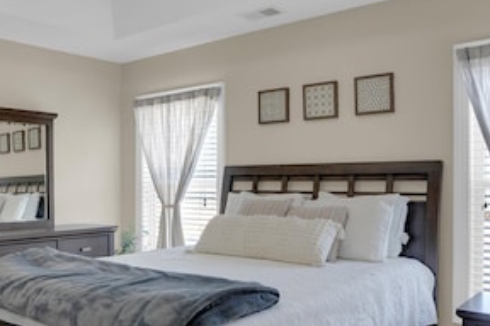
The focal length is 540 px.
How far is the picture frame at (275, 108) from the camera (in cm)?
425.0
